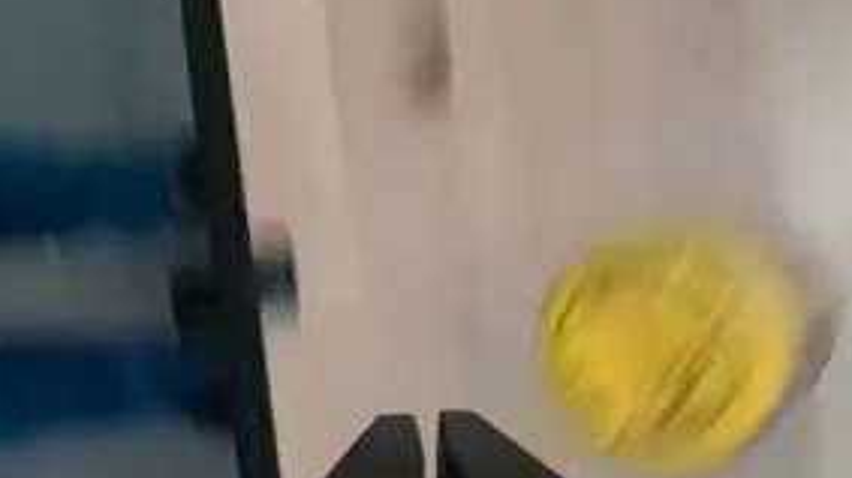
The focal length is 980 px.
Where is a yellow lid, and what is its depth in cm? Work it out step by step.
Pixel: (675, 308)
Opposite edges: (543, 350), (799, 350)
Size in the image = 799 - 543 = 256 px
True size: about 4.9 cm
Depth = focal length * true size / size in the image = 980 * 4.9 / 256 = 18.8 cm
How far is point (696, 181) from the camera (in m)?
0.289
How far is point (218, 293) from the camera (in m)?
0.386
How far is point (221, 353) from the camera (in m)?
0.385
